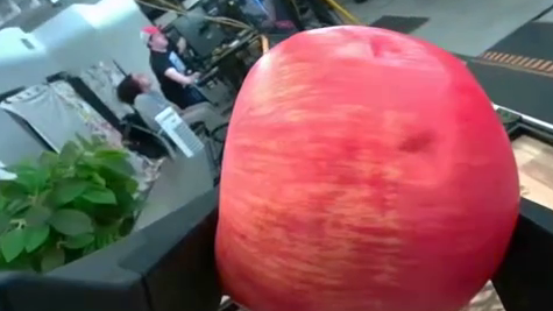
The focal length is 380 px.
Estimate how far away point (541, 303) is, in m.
0.076
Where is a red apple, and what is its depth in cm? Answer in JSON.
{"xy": [367, 174], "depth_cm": 6.8}
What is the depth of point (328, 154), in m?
0.069
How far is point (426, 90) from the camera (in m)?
0.075
